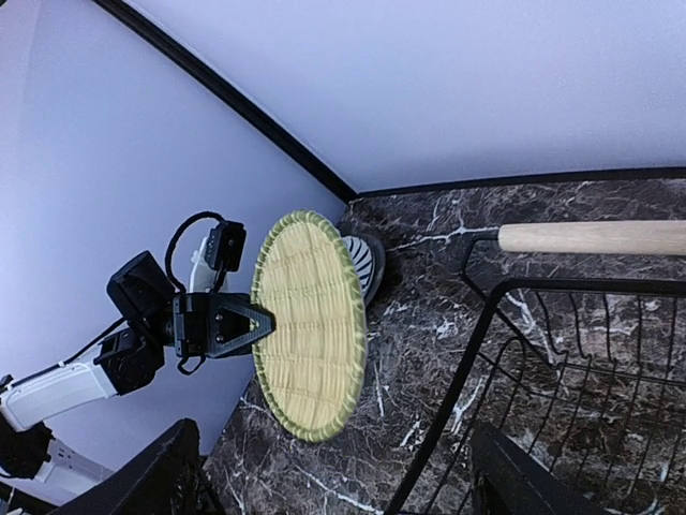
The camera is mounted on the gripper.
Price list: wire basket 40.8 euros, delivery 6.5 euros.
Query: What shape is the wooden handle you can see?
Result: Long and rod-like
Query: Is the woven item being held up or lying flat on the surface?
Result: It is being held up on its edge by a robot gripper.
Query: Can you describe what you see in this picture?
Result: A robot arm's gripper holds a pale woven mat or tray over a dark marble-patterned surface, with a black wire rack that has a wooden handle on the right and a striped item behind.
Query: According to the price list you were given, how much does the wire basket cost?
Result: The wire basket costs 40.8 euros.
Query: Let me know the depth of the spot at (614, 387). (Unit: inches)
Result: Roughly 10.4 inches.
